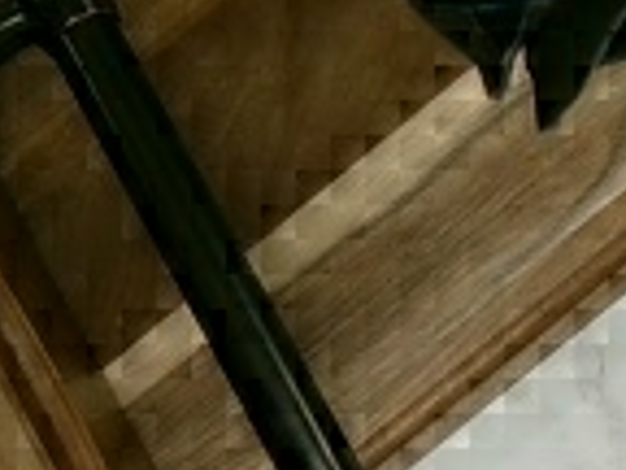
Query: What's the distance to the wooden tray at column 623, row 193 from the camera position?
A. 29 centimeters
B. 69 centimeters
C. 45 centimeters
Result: C
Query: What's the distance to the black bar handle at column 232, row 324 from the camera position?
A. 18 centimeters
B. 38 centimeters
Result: B
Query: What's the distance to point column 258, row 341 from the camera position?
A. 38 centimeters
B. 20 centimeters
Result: A
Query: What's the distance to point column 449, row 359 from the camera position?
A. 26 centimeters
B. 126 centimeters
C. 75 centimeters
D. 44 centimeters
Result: D
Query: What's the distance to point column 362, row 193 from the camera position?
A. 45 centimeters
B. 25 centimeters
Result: A
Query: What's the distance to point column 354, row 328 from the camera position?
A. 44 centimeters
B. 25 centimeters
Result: A
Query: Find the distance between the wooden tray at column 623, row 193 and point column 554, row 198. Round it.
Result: 2 centimeters
